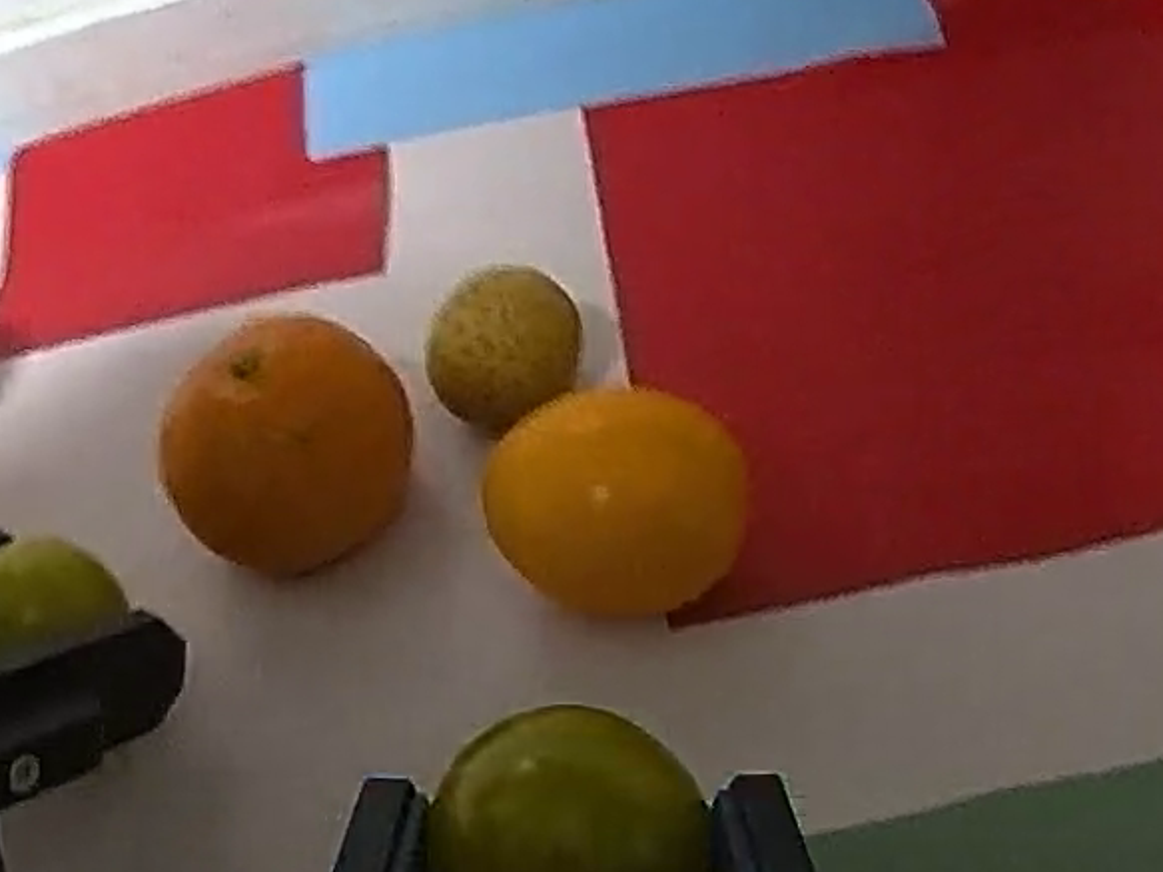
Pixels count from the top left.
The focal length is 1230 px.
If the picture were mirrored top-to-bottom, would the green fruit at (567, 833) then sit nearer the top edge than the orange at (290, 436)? Yes
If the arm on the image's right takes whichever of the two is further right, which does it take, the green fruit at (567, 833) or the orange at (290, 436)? The green fruit
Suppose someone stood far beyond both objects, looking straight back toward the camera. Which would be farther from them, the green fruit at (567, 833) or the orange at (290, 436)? The green fruit
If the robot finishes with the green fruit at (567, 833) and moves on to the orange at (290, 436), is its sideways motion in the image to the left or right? Left
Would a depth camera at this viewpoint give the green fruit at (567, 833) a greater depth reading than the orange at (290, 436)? No
